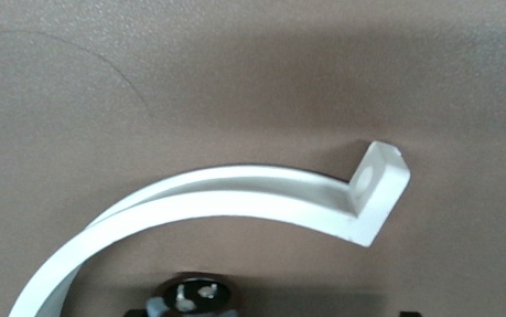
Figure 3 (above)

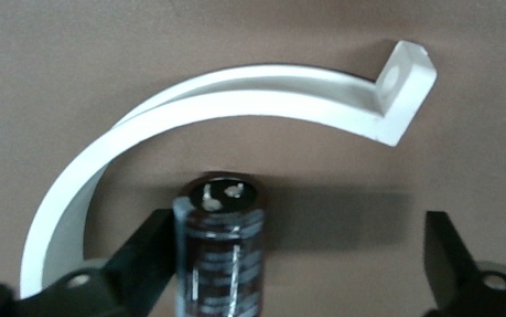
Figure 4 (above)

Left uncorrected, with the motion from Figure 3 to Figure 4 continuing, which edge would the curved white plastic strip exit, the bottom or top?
Top
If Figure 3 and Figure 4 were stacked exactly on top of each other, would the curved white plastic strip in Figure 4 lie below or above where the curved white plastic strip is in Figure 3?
Above
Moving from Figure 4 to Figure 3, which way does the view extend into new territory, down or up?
Up
